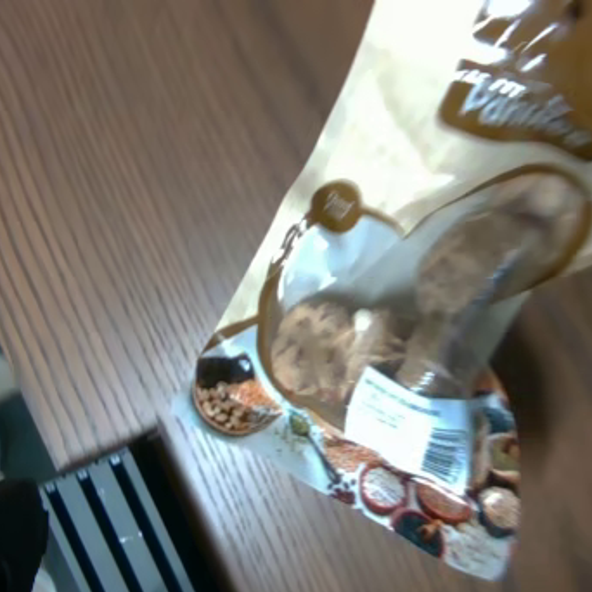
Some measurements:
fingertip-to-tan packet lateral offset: right: 9.6cm
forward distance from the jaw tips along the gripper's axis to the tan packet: 15.3cm
